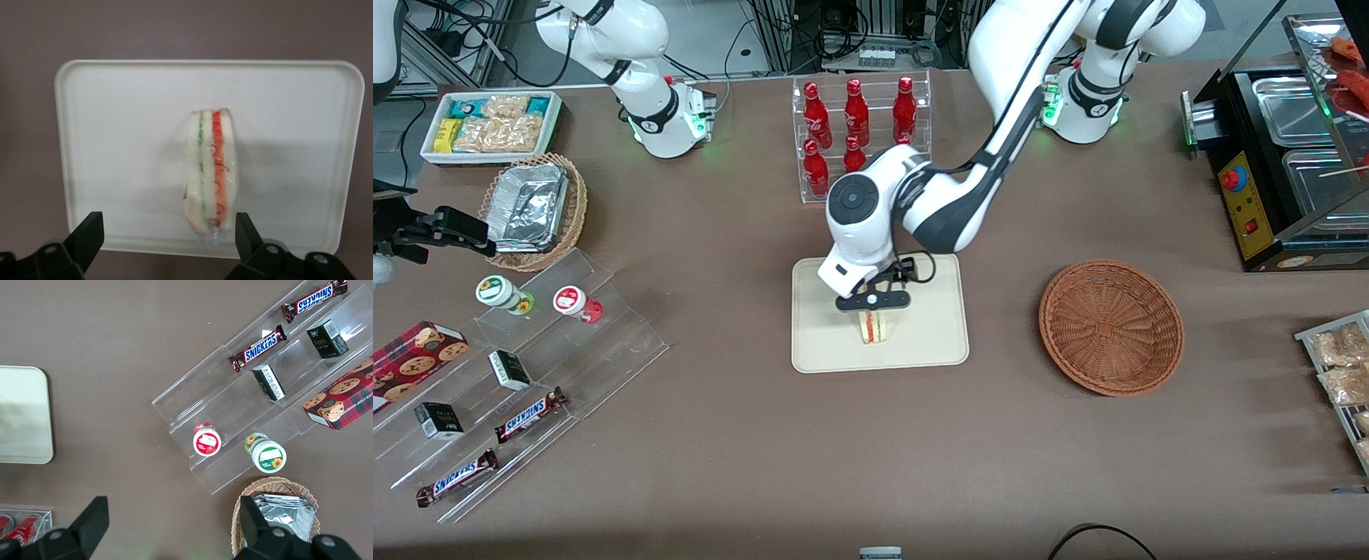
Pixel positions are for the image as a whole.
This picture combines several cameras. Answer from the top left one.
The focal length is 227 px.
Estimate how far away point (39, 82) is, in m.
0.30
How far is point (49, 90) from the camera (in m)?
0.30
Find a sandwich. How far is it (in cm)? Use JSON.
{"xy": [209, 181], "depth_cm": 23.1}
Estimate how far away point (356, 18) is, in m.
0.26
